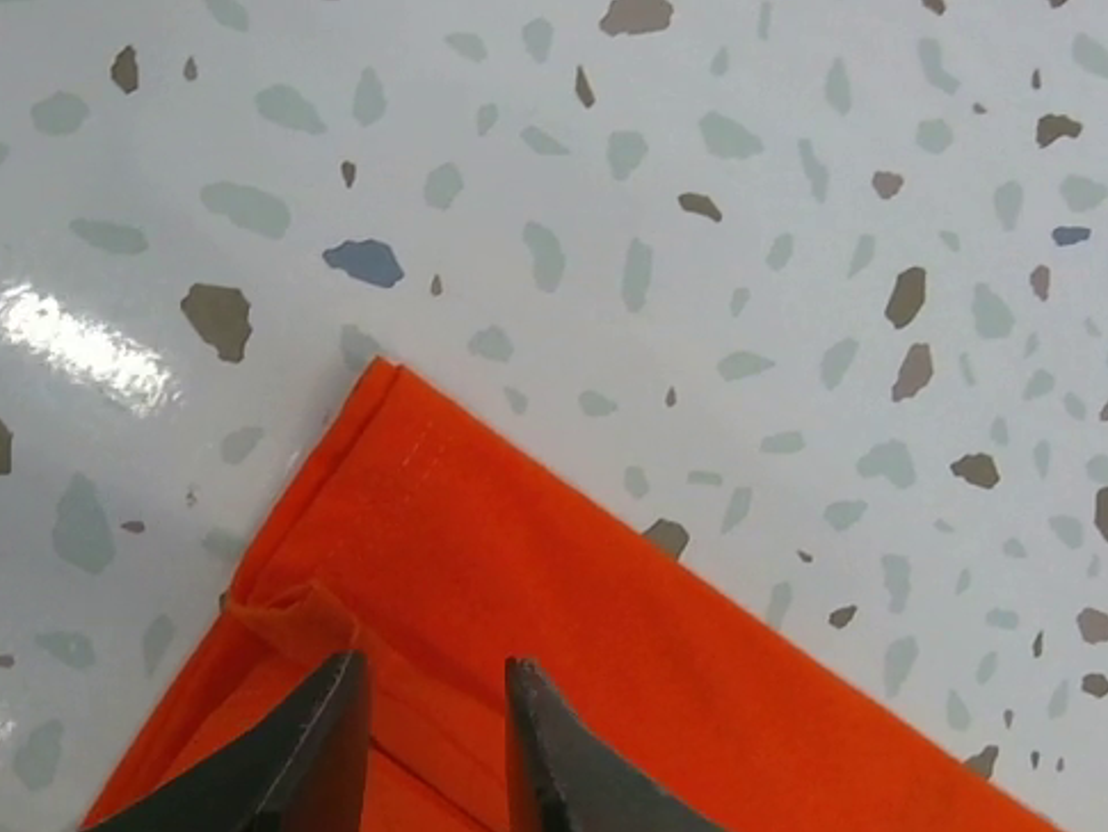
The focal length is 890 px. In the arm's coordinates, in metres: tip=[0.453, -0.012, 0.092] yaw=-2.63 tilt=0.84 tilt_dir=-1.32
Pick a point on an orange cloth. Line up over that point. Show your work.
Orange cloth: pixel (419, 545)
Where the gripper would land: (363, 618)
Error right in the picture: about 0.015 m
Error up in the picture: about 0.018 m
Picture right, in the arm's axes = (cos(yaw), sin(yaw)) = (cos(-2.63), sin(-2.63)) = (-0.872, -0.490)
Picture up, in the arm's axes = (-sin(yaw), cos(yaw)) = (0.490, -0.872)
Move = error right * picture right + error up * picture up = 0.015 * (-0.872, -0.490) + 0.018 * (0.490, -0.872) = (-0.004, -0.023) m
Target = tip + move = (0.453, -0.012) + (-0.004, -0.023) = (0.449, -0.035) m
Length of the move = sqrt((-0.004)^2 + (-0.023)^2) = 0.023 m
Already lined up (within 0.02 m)? 0.023 >= 0.02, so no
